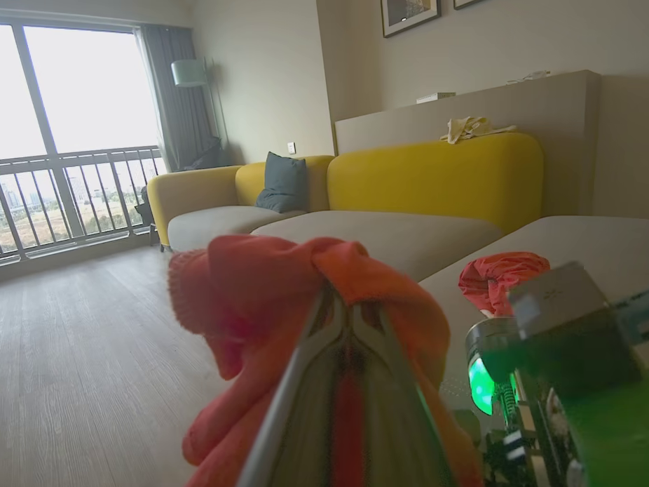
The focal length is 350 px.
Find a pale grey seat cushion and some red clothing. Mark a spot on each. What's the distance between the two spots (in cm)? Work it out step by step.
Pale grey seat cushion: at (417, 243), depth ≈ 112.5 cm
Red clothing: at (501, 271), depth ≈ 57.5 cm
Gap in the image plane ≈ 6.5 cm
Depth gap = 112.5 - 57.5 = 55.0 cm
Straight-line distance = sqrt(gap in the image plane^2 + depth gap^2) = sqrt(6.5^2 + 55.0^2) = 55.4 cm
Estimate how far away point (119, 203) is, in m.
3.22
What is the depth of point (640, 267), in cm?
70.1
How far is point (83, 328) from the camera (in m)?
1.61
